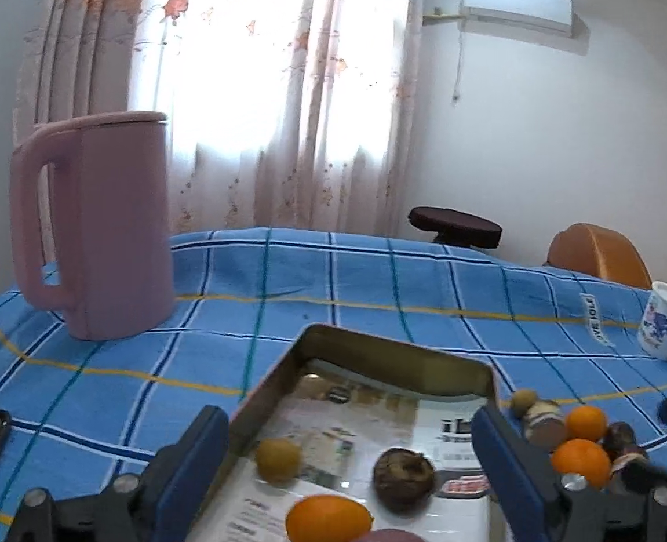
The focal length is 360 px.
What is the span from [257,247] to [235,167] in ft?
2.893

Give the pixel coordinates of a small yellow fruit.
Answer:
(278, 459)

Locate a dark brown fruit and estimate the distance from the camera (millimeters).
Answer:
(404,479), 165 millimeters

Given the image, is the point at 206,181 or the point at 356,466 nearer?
the point at 356,466

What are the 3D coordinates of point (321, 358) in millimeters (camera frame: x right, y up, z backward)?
(-10, -72, -284)

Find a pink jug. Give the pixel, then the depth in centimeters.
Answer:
(98, 226), 26.7 centimeters

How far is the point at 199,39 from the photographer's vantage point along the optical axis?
0.870m

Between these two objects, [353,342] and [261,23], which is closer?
[353,342]

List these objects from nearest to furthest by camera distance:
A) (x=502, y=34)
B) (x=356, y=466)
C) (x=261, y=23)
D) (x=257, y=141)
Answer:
(x=356, y=466)
(x=261, y=23)
(x=257, y=141)
(x=502, y=34)

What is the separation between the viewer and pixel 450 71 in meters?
2.241

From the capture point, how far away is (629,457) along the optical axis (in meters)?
0.161

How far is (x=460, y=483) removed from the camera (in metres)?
0.181

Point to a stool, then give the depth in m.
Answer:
(455, 224), 2.034 m

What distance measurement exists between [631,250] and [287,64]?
5.380 feet

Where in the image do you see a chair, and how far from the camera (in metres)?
(597, 255), 1.156 metres

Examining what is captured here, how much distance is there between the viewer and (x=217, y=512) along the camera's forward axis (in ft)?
0.494

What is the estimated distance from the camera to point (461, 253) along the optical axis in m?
0.457

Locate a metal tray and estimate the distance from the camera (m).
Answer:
(400, 351), 0.260 m

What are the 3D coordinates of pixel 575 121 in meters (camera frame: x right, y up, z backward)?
(1.667, 1.122, -1.911)

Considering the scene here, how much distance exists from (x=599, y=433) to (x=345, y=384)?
0.718 ft

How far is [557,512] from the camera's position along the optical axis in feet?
0.172

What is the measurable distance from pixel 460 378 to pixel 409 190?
8.218ft

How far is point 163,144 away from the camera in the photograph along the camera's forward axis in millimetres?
305
